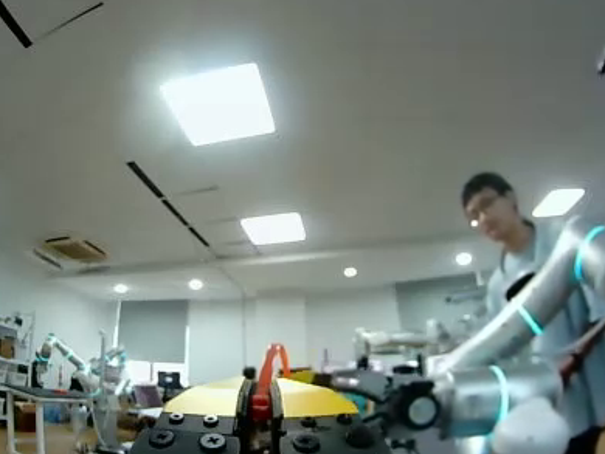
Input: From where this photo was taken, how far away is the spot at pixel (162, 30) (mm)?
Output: Roughly 1353 mm.
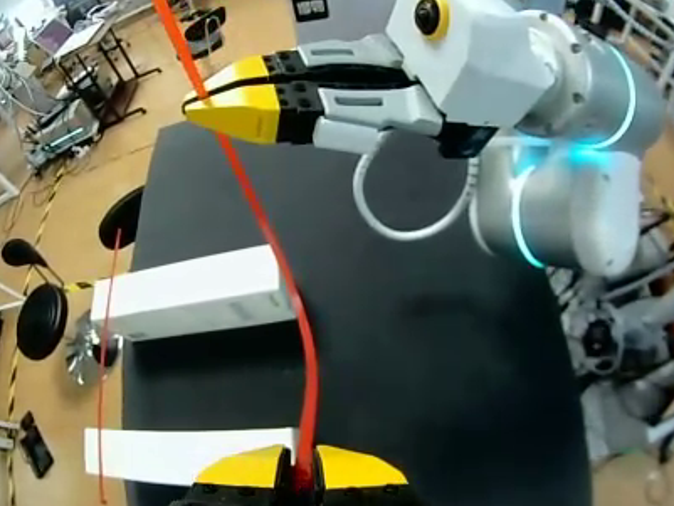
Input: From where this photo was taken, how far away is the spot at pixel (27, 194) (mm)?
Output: Roughly 1999 mm.
